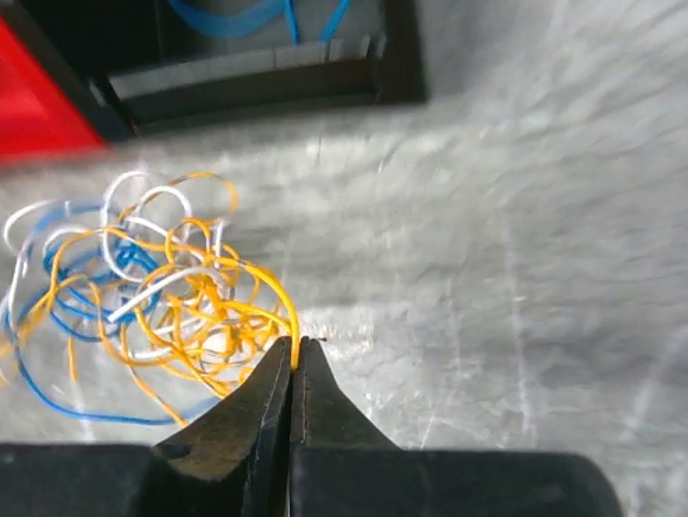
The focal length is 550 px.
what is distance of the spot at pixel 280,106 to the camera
It's roughly 7.3 inches from the lens.
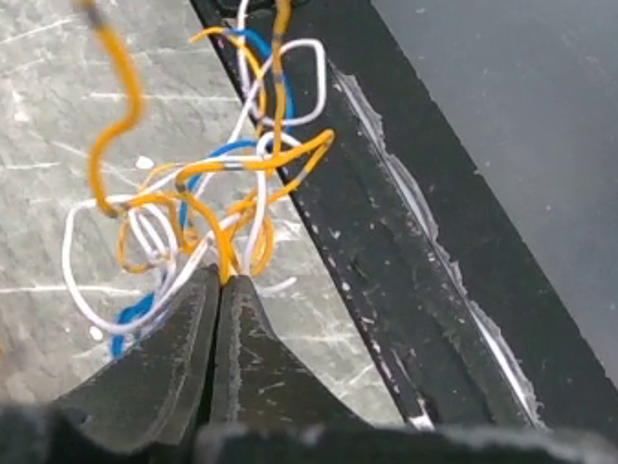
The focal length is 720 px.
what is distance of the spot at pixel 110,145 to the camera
It's roughly 16.7 inches from the lens.
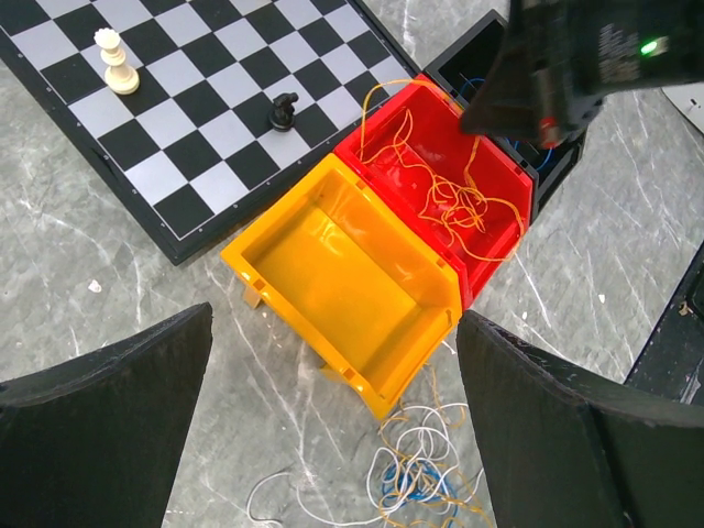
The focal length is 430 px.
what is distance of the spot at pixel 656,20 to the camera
It's roughly 8.1 inches from the lens.
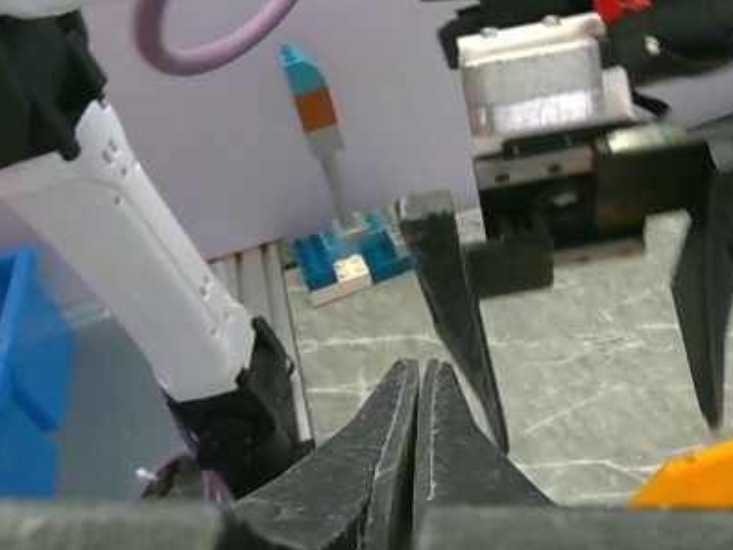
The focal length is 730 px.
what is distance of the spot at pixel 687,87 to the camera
It's roughly 31.8 inches from the lens.
